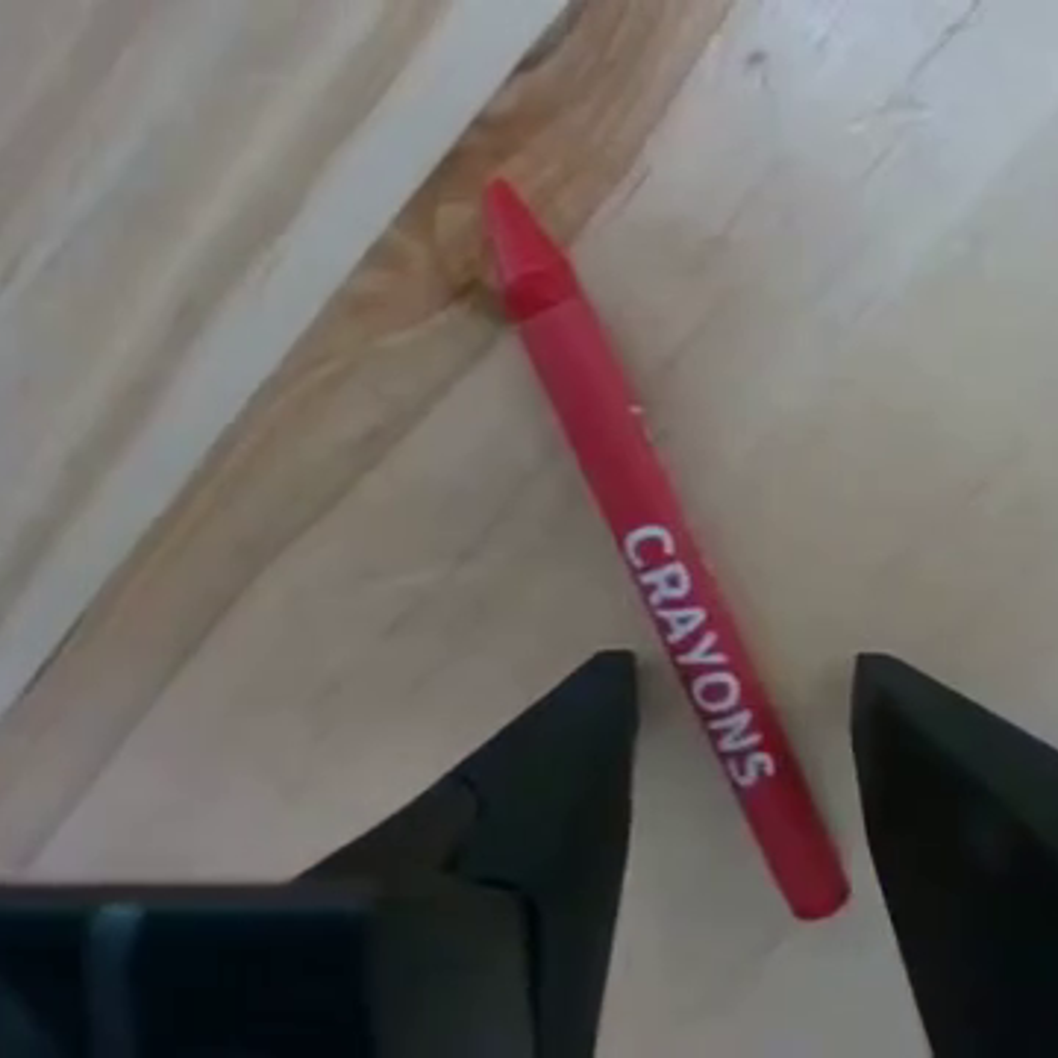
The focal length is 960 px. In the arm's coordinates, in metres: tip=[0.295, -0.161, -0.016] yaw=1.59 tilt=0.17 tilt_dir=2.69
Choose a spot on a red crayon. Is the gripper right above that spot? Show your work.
Red crayon: pixel (662, 545)
Going straight down, the gripper lands at: (758, 703)
Offset right in the image ≈ -0.011 m
Offset up in the image ≈ 0.020 m
Image right, in the arm's axes = (cos(yaw), sin(yaw)) = (cos(1.59), sin(1.59)) = (-0.019, 1.000)
Image up, in the arm's axes = (-sin(yaw), cos(yaw)) = (-1.000, -0.019)
Move = offset right · image right + offset up · image up = -0.011 · (-0.019, 1.000) + 0.020 · (-1.000, -0.019) = (-0.020, -0.011) m
Target = tip + move = (0.295, -0.161) + (-0.020, -0.011) = (0.275, -0.172) m
Length of the move = √((-0.020)² + (-0.011)²) = 0.023 m
Lined up (within 0.02 m)? 0.023 ≥ 0.02, so no
